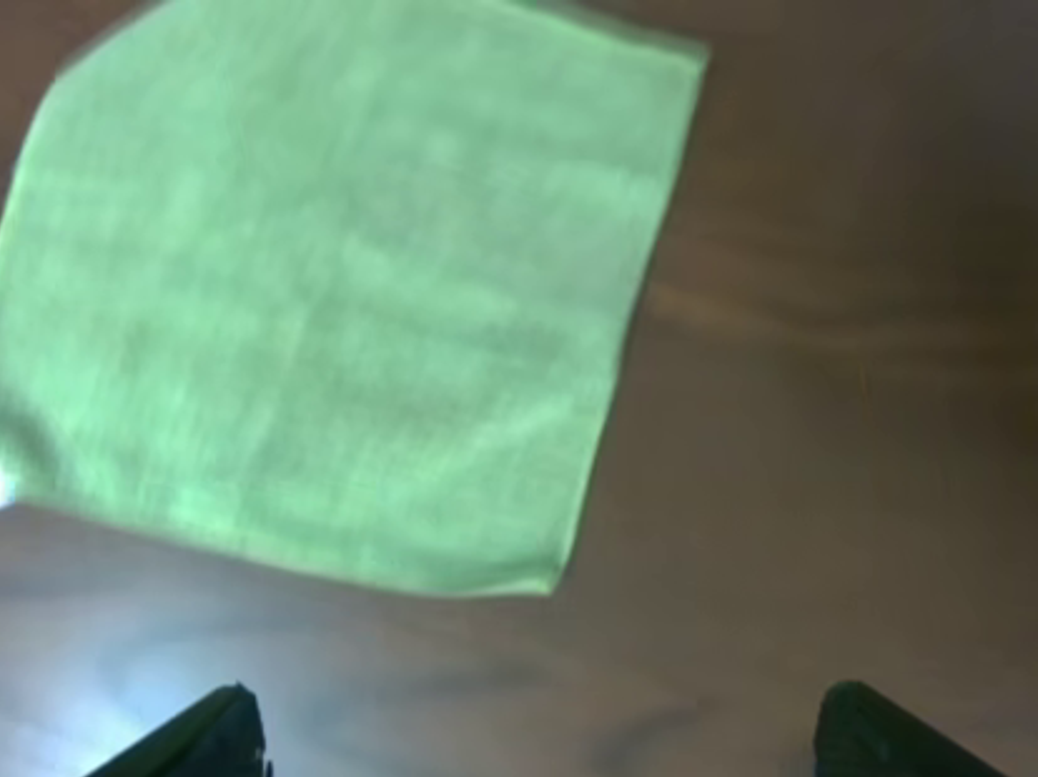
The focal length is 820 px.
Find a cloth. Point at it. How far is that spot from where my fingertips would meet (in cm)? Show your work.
Where the fingertips would meet: at (527, 746), depth ≈ 9.5 cm
Cloth: at (282, 367), depth ≈ 38.8 cm
Ahead = object depth - fingertip depth = 38.8 - 9.5 = 29.3 cm
Right of the fingertips ≈ -11.8 cm
Down from the fingertips ≈ -7.3 cm
Straight-line distance = √(ahead² + right² + down²) = √(29.3² + (-11.8)² + (-7.3)²) = 32.4 cm
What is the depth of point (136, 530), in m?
0.379
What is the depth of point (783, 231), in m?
0.411
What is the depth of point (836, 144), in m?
0.416
